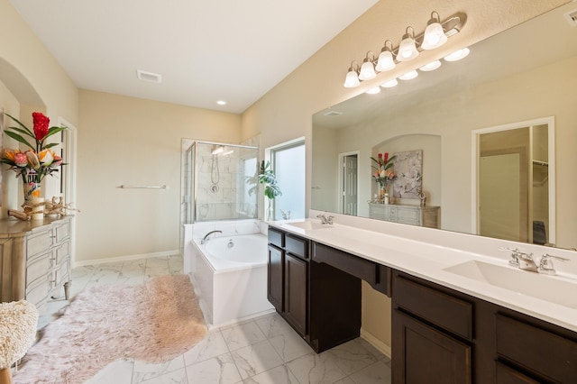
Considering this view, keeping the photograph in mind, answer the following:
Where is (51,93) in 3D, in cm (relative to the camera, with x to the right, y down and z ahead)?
(-258, -108, 260)

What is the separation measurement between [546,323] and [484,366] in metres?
0.27

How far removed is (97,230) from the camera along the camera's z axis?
366 cm

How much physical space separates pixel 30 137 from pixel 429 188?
3.56 metres

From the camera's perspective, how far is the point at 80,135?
11.5 feet

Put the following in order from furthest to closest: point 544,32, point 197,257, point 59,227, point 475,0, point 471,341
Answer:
point 197,257 > point 59,227 > point 475,0 > point 544,32 > point 471,341

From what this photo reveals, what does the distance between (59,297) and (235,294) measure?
6.64 feet

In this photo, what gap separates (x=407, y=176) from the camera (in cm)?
161

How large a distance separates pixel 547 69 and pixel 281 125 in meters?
2.41

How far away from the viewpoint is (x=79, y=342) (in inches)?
72.6

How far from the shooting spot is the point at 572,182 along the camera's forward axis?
0.98 meters

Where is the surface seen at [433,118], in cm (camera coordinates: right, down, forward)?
(89, -45, 147)

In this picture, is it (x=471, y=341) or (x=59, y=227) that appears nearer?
(x=471, y=341)

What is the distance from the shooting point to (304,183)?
8.84 feet

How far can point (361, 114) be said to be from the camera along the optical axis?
6.38ft

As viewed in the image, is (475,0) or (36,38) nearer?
(475,0)

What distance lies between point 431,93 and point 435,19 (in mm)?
388

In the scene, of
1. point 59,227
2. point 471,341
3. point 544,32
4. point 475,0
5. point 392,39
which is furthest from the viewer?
point 59,227

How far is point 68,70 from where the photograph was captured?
2.96m

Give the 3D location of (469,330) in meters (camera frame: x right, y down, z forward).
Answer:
(0.63, 0.48, 0.83)

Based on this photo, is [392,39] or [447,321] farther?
[392,39]

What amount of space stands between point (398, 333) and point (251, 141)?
3.47 m

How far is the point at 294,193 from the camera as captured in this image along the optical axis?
301 centimetres
